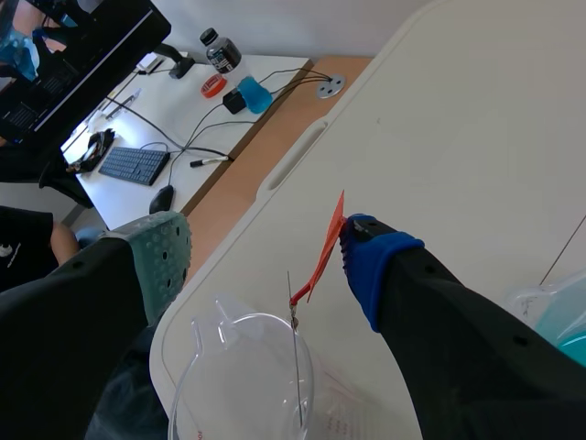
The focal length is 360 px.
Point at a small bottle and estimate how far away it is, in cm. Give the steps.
Location: (222, 52)
Edges: (206, 31), (264, 109)
Span in pixels = √((264 - 206)² + (109 - 31)²) = 97 px
Physical span ≈ 22.1 cm
Distance from the camera = focal length · physical span / span in pixels = 360 · 22.1 / 97 = 82.0 cm
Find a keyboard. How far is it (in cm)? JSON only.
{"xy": [135, 165], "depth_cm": 112.2}
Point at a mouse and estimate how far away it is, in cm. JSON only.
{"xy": [161, 202], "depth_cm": 90.1}
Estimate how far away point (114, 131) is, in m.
1.410
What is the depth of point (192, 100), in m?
1.186
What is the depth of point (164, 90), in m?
1.380
